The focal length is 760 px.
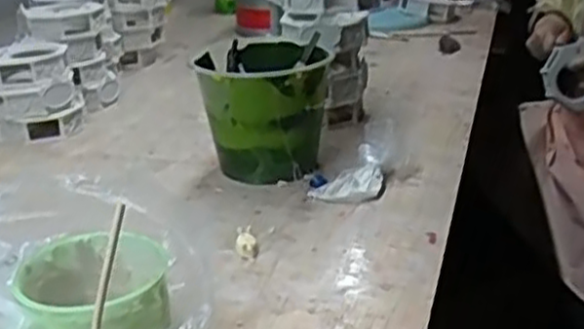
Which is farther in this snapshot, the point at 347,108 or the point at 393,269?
the point at 347,108

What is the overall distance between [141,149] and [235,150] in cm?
16.5

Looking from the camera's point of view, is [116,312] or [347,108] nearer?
[116,312]

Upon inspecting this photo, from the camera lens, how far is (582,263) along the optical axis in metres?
1.293

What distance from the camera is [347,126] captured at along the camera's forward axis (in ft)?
3.244

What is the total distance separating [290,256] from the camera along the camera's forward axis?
2.299 feet

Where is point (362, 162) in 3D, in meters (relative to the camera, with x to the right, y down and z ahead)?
(0.079, -0.003, 0.851)

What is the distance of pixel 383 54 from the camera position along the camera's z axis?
4.138 ft

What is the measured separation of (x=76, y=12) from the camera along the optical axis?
3.440 feet

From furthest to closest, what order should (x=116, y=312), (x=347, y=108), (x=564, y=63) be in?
(x=564, y=63), (x=347, y=108), (x=116, y=312)

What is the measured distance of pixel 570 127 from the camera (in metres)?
1.402

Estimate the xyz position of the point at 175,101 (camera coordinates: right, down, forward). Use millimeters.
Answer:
(-173, -94, 1136)

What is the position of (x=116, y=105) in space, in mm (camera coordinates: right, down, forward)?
(-254, -85, 1105)

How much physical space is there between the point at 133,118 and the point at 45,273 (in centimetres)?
51.4

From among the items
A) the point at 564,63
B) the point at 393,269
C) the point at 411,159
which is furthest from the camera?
the point at 564,63

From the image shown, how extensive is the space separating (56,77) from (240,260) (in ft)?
1.376

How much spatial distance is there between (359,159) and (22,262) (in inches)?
17.53

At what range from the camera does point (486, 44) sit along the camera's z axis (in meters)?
1.332

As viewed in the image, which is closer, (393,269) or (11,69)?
(393,269)

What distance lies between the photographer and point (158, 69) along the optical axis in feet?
4.173

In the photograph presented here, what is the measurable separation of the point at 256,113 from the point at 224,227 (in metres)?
0.127

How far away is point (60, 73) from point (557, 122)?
91.2 centimetres

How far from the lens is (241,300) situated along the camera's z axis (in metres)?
0.639
